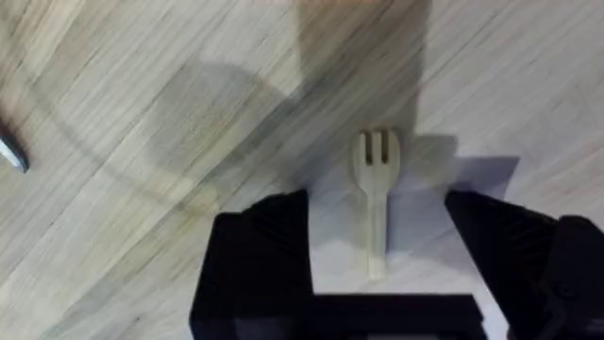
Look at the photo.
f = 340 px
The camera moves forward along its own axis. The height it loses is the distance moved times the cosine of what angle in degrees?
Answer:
32 deg.
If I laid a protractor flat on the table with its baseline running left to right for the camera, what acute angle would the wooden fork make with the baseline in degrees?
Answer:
85 deg.
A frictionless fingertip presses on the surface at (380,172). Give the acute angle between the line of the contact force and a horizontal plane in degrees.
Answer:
85 deg.
